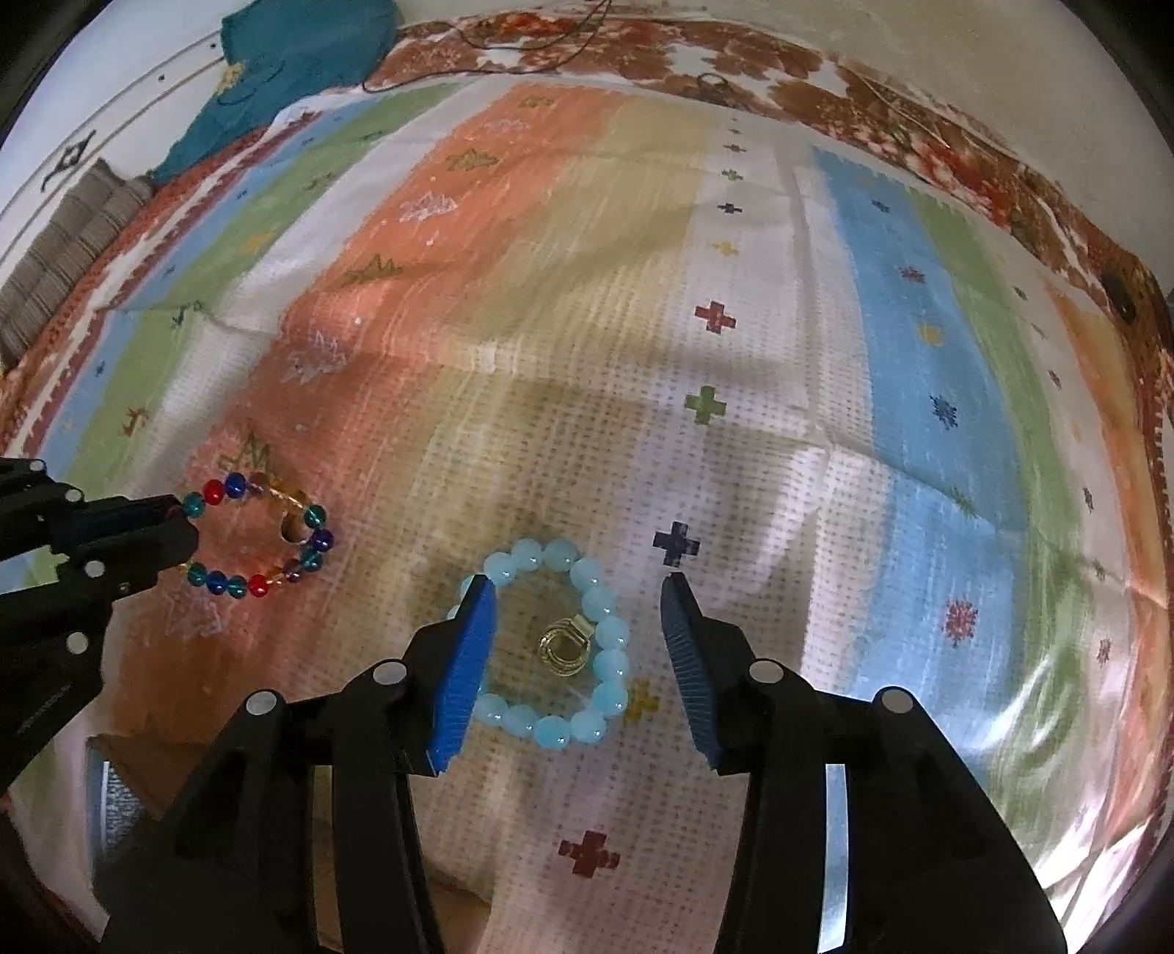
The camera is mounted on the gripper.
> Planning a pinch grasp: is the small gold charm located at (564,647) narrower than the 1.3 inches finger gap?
Yes.
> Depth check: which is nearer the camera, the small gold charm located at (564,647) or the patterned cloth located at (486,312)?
small gold charm
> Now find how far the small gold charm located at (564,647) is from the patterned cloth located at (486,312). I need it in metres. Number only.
0.150
